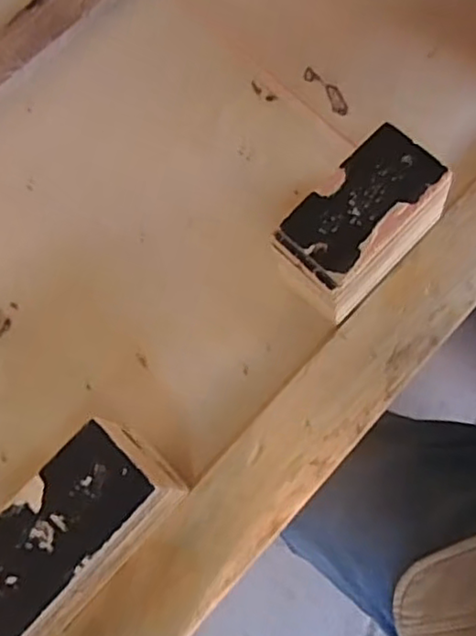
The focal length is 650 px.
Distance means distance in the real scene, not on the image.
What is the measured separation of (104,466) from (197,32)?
1.229 ft

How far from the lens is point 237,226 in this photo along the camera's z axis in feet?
1.669

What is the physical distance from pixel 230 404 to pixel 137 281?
12.3 centimetres

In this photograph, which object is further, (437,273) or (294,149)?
(294,149)

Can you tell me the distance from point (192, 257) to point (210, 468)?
160mm

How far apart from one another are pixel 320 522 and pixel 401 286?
0.209 metres

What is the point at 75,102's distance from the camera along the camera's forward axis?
21.25 inches

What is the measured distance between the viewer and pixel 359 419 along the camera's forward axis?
45.1 centimetres

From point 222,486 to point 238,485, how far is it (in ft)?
0.035

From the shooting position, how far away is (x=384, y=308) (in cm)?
46.4

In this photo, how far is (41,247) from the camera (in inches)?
20.81

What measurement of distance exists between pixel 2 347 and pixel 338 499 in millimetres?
287

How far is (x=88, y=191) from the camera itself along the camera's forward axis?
1.735 ft

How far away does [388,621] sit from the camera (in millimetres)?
518

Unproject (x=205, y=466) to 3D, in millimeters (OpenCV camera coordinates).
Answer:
(-20, 100, 466)

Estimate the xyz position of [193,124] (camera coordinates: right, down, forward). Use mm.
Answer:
(-36, -165, 536)

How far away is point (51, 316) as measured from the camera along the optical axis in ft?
1.706

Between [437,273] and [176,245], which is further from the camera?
[176,245]

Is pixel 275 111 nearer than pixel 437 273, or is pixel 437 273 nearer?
pixel 437 273

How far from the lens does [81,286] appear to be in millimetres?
522

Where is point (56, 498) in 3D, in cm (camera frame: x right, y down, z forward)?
(-10.1, 10.0, 39.4)
